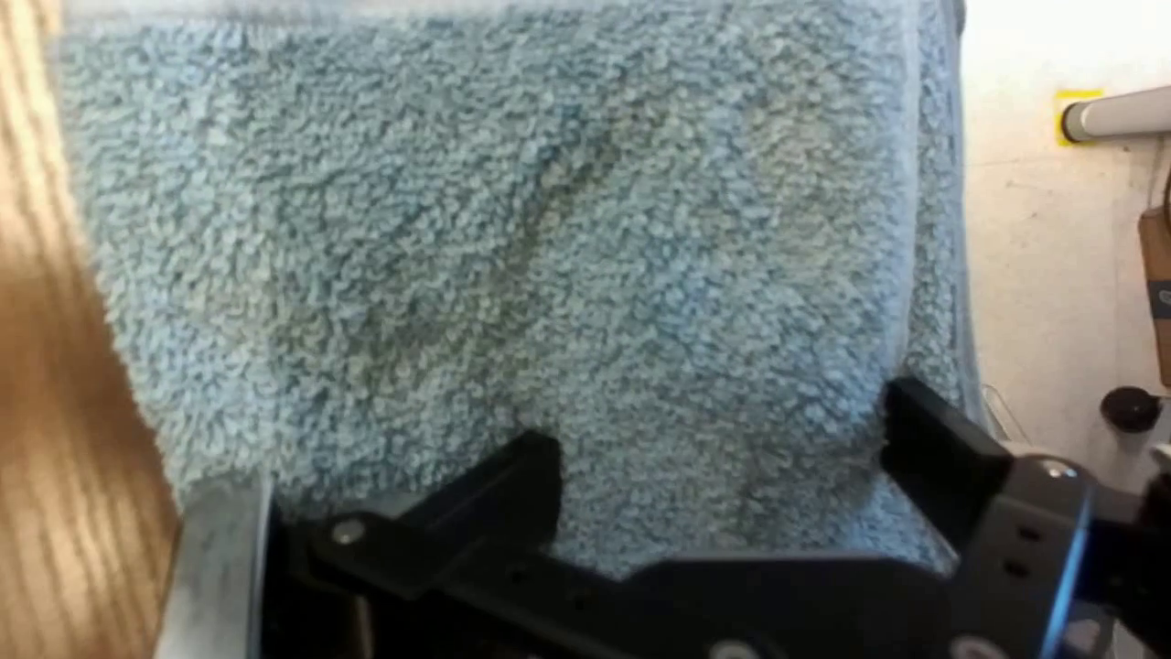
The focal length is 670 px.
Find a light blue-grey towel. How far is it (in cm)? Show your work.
Location: (549, 211)
Opposite edges: (102, 286), (963, 286)
Span in the image = 963 - 102 = 861 px
Physical span ~ 17.4 cm
Distance = focal length * physical span / span in the image = 670 * 17.4 / 861 = 13.5 cm
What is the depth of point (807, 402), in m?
0.144
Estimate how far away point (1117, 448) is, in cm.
111.8
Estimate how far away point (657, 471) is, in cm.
14.7
